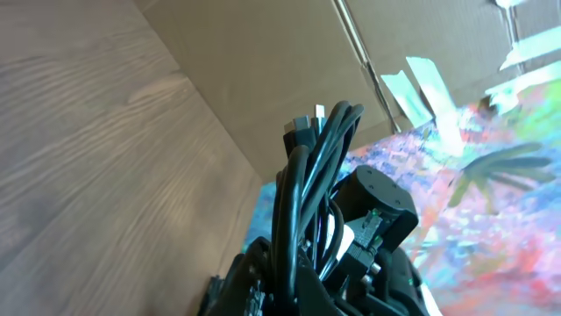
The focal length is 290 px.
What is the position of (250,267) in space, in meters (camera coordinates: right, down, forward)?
(-0.008, 0.029, 0.077)

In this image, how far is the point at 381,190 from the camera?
0.849ft

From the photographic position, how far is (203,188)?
2.204 feet

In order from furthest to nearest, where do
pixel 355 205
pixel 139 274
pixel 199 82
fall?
pixel 199 82
pixel 139 274
pixel 355 205

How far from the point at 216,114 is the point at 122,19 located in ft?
1.054

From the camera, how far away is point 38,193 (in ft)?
1.228

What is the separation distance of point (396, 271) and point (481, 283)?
1089 millimetres

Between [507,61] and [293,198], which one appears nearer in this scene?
[293,198]

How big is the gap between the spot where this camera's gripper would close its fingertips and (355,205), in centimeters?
17.3

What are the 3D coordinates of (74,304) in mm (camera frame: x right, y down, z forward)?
(-266, 187, 363)

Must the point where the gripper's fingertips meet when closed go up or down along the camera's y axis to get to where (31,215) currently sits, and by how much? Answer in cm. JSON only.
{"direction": "down", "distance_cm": 3.9}

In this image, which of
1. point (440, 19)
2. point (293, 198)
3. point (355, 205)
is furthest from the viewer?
point (440, 19)

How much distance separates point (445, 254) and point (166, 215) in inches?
38.47

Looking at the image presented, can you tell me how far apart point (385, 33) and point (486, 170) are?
0.512 metres

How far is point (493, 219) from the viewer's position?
91.3 centimetres

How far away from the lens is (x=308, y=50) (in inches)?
28.10

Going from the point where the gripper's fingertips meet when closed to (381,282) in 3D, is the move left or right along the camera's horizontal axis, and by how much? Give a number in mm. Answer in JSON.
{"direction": "right", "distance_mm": 97}

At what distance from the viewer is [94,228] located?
0.420 m

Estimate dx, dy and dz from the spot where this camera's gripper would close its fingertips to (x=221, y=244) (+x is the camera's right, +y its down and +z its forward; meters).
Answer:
(-0.136, 0.162, 0.555)

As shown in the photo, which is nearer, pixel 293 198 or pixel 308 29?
pixel 293 198

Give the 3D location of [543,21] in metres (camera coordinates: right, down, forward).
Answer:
(0.570, -0.297, 0.615)

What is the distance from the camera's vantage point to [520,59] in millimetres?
661

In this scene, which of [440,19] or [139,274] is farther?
[440,19]

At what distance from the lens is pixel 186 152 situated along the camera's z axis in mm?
667

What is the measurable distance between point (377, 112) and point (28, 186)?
2.422ft

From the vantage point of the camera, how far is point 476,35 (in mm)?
647

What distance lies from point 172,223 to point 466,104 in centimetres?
76.4
